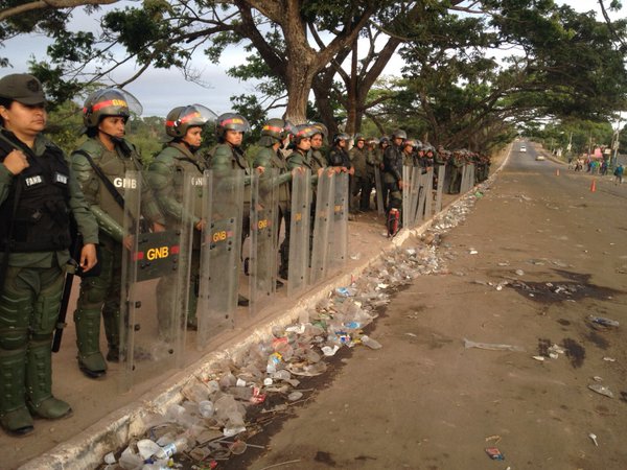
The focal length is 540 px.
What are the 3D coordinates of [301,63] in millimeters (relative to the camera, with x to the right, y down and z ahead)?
(-223, -3195, 10000)

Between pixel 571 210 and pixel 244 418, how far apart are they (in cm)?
1532

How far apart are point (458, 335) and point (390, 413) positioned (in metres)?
1.73

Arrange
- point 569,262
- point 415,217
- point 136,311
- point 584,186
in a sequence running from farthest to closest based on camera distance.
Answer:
point 584,186 > point 415,217 > point 569,262 > point 136,311

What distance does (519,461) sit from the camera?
2.94 m

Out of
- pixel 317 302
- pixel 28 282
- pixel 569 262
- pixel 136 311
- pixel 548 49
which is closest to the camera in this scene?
pixel 28 282

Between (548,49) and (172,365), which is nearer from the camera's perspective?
(172,365)

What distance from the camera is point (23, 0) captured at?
9.74 meters

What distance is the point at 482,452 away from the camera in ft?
9.87

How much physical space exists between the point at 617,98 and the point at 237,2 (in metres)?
15.7

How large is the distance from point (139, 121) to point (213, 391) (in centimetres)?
225

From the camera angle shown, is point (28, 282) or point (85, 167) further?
point (85, 167)

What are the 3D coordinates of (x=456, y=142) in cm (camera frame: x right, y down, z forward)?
(843, -547, 3180)

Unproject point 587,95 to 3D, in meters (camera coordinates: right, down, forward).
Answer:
(11.21, -5.70, 21.98)

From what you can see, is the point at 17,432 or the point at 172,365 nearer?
the point at 17,432

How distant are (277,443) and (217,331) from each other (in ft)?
4.52

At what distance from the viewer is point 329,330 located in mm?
4996

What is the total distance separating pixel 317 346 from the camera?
4680mm

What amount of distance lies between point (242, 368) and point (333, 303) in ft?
6.58

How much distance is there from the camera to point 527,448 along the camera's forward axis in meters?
3.07

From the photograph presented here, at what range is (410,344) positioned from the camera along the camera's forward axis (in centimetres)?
474

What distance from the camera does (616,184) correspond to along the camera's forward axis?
3294 cm

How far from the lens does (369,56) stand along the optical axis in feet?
55.0
